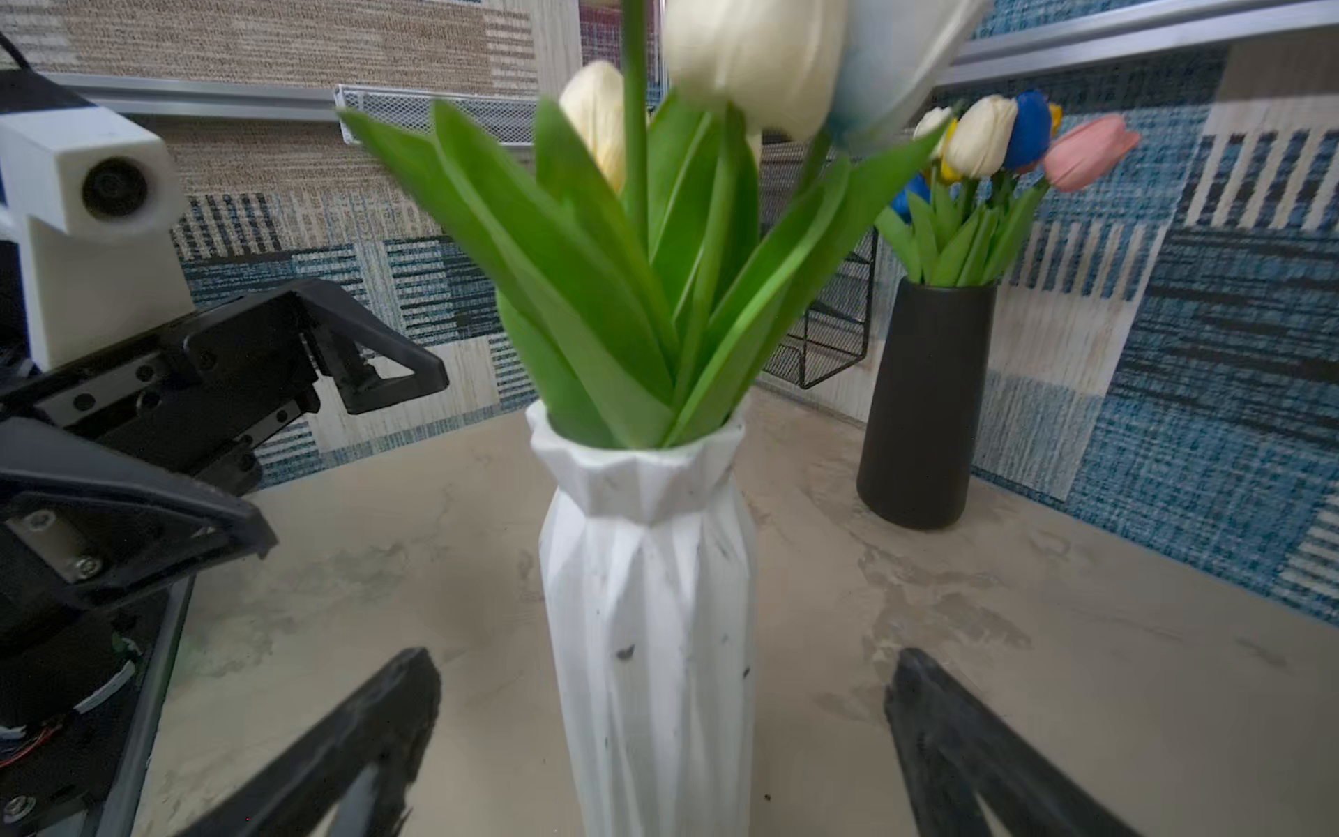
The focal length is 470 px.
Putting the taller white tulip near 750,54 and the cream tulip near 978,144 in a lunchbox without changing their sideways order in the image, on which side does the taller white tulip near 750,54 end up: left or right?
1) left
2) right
1
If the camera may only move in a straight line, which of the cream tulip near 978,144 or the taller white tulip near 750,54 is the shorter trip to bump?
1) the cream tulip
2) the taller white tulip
2
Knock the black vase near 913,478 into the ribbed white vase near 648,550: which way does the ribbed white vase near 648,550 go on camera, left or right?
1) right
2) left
2
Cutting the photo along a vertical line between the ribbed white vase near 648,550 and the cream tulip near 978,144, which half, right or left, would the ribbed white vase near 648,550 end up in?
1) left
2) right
1
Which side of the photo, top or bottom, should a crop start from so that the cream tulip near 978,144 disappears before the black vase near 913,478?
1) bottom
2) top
2
